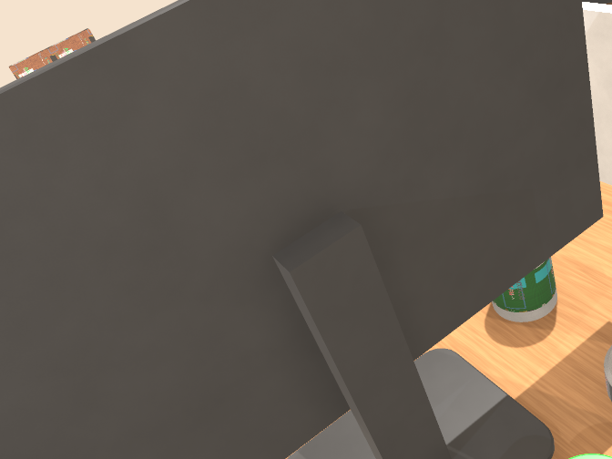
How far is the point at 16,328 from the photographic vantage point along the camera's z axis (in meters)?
0.35

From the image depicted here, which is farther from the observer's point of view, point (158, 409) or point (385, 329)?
point (385, 329)

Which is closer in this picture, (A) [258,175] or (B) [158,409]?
(A) [258,175]

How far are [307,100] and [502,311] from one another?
0.38 metres

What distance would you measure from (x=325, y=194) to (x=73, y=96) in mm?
162

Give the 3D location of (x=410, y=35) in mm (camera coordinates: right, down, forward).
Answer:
(66, -123, 393)

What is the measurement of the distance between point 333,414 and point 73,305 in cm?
22.6

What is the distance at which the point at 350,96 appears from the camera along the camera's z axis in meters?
0.39

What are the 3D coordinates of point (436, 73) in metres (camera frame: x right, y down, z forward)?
(0.087, -0.104, 0.414)

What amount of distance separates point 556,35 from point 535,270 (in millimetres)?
244

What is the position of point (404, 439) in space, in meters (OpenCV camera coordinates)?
(0.080, 0.169, 0.502)

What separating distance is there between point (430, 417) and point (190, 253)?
254mm

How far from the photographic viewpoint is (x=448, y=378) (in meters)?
0.61

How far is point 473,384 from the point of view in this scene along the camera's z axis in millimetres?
598

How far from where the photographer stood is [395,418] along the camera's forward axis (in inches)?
19.17

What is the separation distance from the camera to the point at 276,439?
472mm

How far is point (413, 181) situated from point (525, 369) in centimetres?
27.2

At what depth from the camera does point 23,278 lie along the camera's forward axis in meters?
0.34

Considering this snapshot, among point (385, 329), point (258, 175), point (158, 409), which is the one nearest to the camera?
point (258, 175)

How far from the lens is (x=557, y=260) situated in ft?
2.29

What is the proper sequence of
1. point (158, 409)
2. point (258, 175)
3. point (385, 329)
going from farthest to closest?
point (385, 329) > point (158, 409) > point (258, 175)

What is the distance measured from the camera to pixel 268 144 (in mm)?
376
